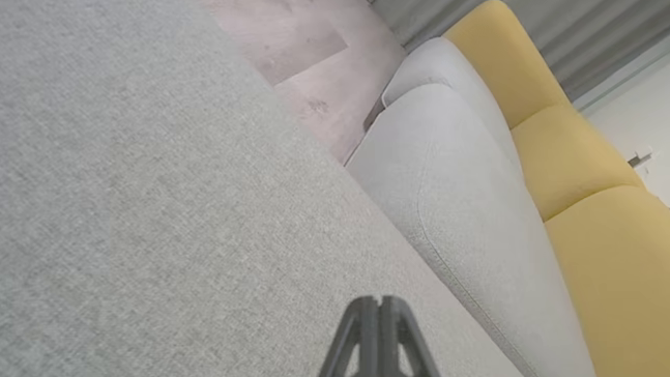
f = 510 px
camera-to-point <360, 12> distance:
3.00 m
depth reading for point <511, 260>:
0.75 m
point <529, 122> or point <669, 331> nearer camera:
point <669, 331>
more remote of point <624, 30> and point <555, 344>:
point <624, 30>
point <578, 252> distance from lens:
1.38 m
